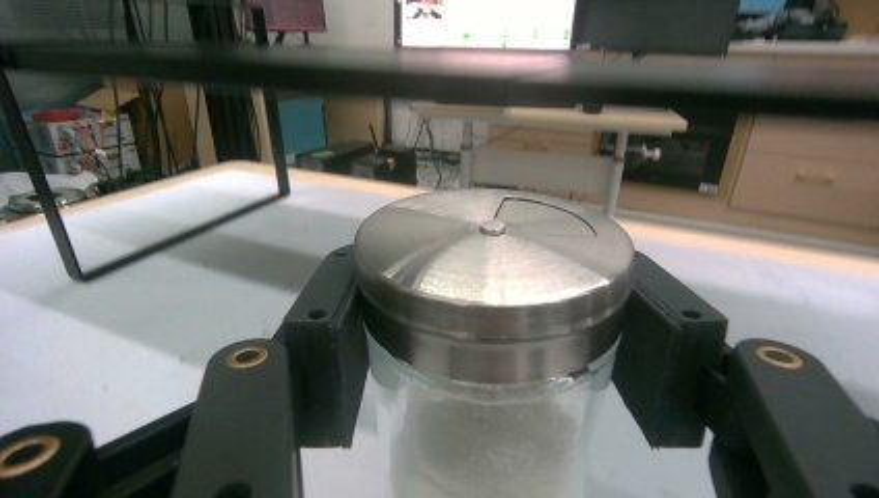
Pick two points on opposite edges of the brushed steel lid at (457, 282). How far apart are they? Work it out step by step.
Real size: about 4.6 cm
Endpoints: (358, 273), (624, 299)
Size in the image = sqrt((624 - 358)^2 + (299 - 273)^2) = 267 px
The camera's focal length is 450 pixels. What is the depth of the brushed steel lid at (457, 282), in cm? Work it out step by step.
Distance from the camera = focal length * real size / size in the image = 450 * 4.6 / 267 = 7.8 cm
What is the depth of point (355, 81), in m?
0.225
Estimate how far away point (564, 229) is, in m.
0.090
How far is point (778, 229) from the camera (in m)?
2.371
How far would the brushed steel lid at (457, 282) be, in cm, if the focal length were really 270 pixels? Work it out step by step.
Distance from the camera = focal length * real size / size in the image = 270 * 4.6 / 267 = 4.7 cm
